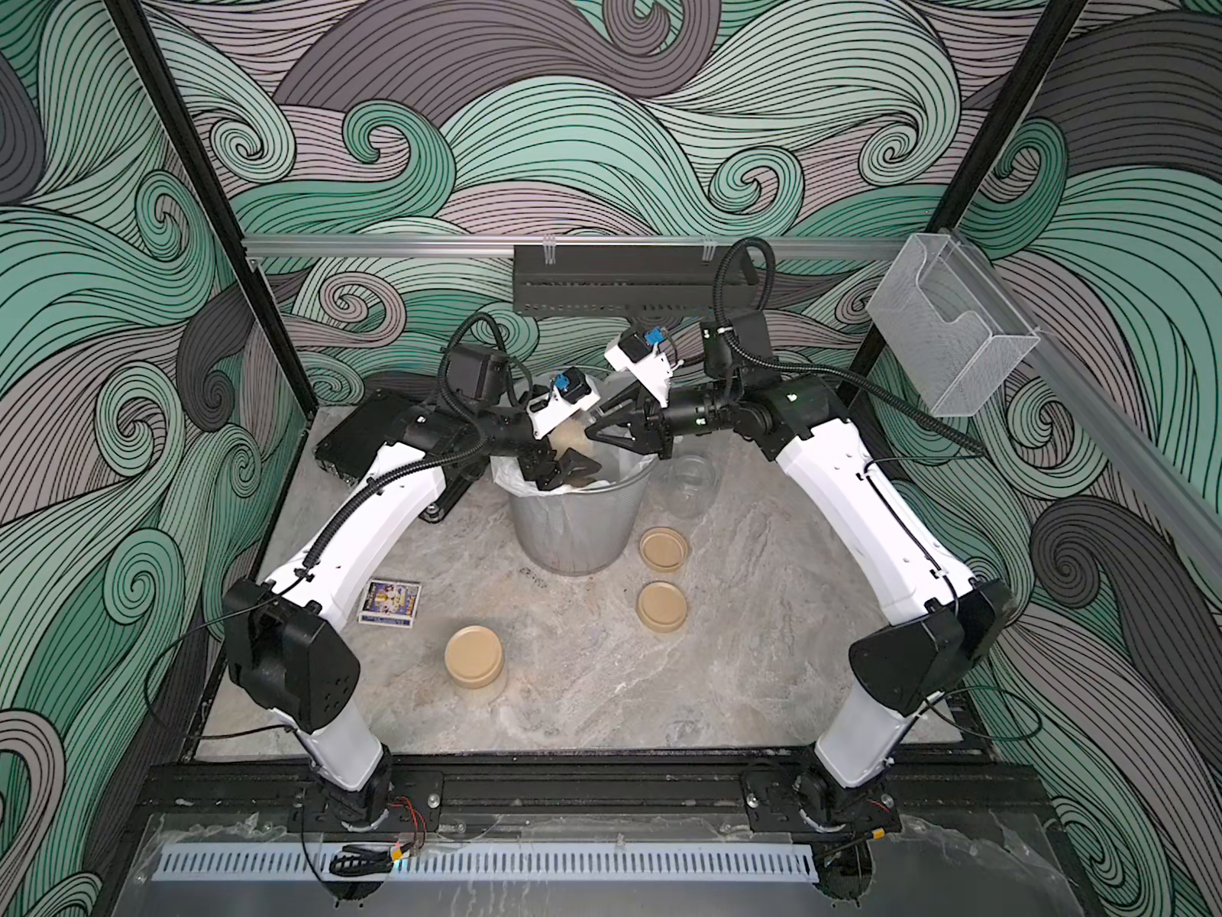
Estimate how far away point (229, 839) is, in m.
0.73
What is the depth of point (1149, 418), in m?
0.63
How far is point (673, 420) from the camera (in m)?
0.63
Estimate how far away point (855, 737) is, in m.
0.59
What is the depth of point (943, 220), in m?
0.92
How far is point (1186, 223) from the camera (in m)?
0.59
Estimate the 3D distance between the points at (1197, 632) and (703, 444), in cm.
72.5
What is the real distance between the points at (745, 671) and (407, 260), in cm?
91.1
